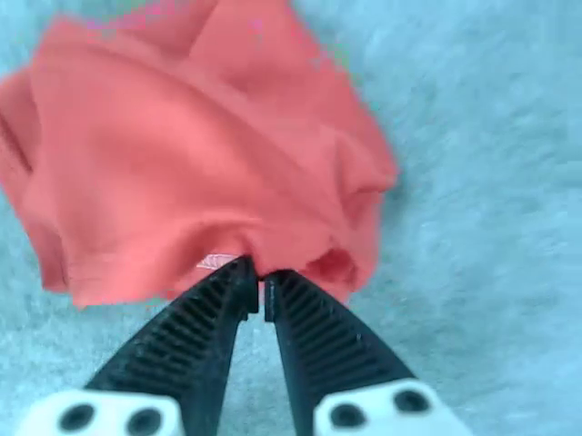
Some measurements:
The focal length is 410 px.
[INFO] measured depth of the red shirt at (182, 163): 6.0 inches
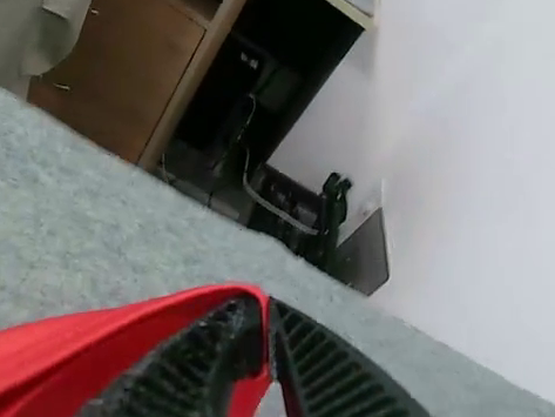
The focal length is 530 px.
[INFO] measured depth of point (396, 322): 18.5 inches
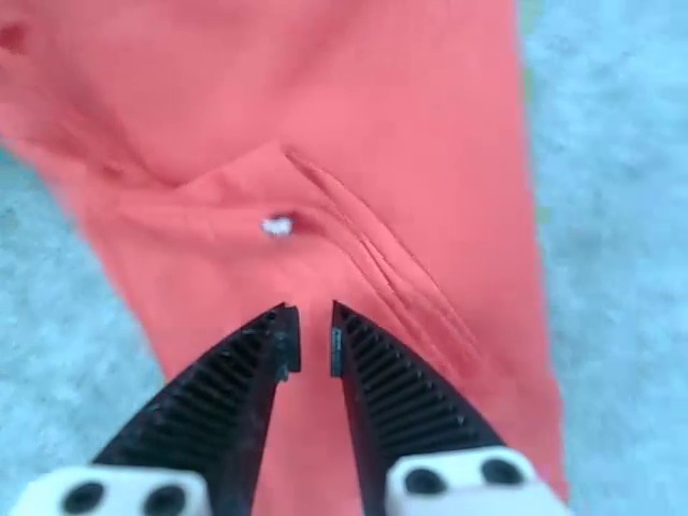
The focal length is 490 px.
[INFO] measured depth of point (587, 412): 7.3 inches
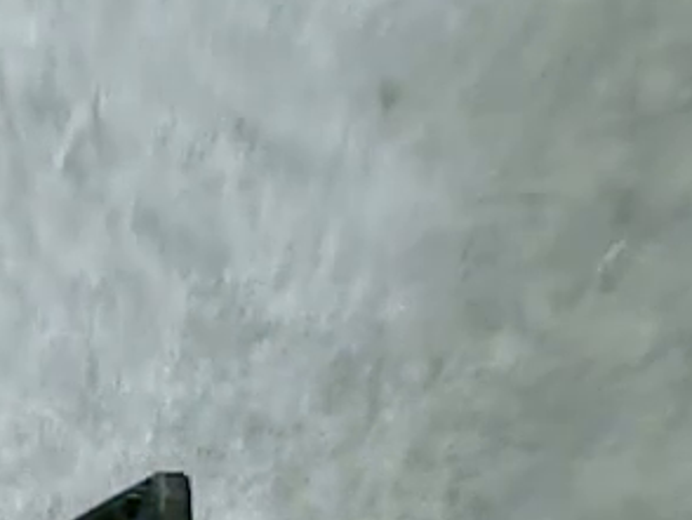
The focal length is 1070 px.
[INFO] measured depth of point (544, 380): 11.0 inches
